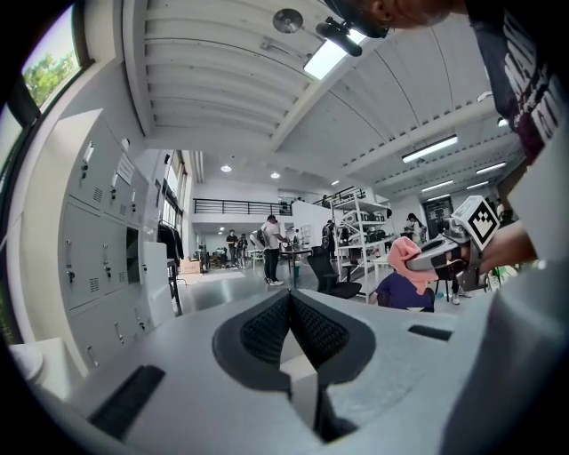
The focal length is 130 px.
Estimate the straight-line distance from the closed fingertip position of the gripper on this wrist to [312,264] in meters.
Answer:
2.019

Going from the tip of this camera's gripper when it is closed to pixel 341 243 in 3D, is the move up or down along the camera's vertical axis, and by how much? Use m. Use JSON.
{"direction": "down", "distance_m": 0.327}

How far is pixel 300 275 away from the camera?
3479 mm

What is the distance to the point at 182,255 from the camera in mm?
2577

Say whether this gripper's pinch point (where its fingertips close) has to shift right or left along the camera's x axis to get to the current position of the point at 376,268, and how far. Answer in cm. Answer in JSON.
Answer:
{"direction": "right", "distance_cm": 152.6}

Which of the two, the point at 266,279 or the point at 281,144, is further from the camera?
the point at 266,279

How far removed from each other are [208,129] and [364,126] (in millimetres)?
2420

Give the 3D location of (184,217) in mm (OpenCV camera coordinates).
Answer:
(-4112, -320, 4646)

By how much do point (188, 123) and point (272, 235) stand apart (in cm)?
250.0

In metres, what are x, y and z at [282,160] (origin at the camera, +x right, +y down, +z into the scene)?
(-0.071, -1.126, 2.187)

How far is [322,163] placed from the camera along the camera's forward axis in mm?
2706

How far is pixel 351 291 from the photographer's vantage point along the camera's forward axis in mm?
1627

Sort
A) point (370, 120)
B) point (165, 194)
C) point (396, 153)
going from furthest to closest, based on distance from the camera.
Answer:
1. point (165, 194)
2. point (396, 153)
3. point (370, 120)

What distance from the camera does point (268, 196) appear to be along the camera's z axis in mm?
6137

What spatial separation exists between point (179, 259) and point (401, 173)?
20.784 feet

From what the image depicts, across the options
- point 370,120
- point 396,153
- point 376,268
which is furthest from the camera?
point 396,153

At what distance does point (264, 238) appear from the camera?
9.603 ft

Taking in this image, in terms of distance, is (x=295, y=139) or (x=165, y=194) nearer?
(x=295, y=139)

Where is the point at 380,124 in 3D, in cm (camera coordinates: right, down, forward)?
(154.3, -164.2, 160.4)

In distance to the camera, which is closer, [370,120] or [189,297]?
[370,120]

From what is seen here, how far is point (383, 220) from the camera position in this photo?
299.9 cm

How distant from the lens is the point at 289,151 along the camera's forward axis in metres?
2.245

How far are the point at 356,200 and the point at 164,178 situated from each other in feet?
14.459

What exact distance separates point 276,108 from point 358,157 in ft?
6.952

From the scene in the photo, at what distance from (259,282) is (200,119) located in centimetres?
335.1

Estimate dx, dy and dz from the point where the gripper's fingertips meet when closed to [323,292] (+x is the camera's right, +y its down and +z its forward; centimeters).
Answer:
(51.5, 91.2, 164.1)

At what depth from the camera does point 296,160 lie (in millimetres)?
2338
